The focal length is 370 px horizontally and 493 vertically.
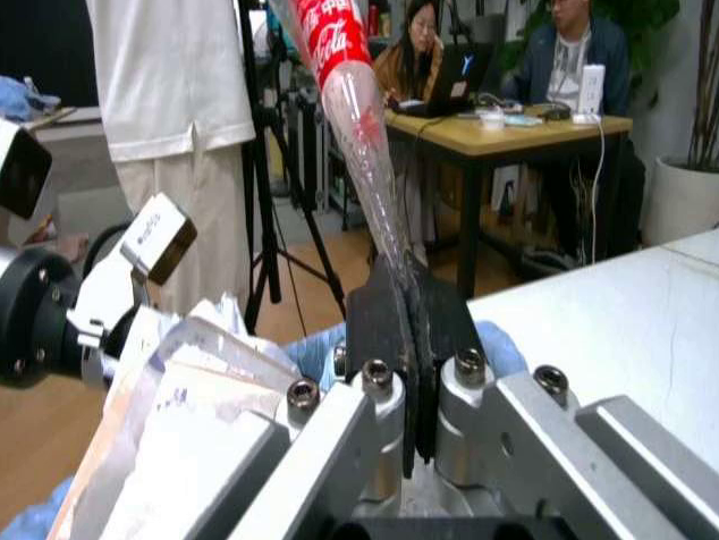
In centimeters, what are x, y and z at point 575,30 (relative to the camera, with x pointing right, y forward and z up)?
(111.1, 188.1, 92.4)

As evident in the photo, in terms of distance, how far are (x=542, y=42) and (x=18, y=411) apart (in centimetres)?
276.0

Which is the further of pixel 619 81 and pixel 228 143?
pixel 619 81

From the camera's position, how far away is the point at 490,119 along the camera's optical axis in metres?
1.406

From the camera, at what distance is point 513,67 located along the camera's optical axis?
8.120 ft

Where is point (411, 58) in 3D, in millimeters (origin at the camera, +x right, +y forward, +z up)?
(296, 2099, 905)

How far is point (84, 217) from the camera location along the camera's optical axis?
304.5cm

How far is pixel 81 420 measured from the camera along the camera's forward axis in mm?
1382

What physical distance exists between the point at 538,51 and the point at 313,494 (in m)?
2.395

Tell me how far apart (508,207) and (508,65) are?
80.2 centimetres

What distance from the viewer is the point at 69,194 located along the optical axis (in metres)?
3.527

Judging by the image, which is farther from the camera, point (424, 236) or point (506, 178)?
point (506, 178)

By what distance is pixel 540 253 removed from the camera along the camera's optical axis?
74.23 inches

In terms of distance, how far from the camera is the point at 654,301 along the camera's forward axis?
0.428 meters

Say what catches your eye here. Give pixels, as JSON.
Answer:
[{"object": "bottle", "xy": [344, 65]}]

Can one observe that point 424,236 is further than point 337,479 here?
Yes

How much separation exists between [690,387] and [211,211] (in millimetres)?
787

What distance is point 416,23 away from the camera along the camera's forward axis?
2021 mm
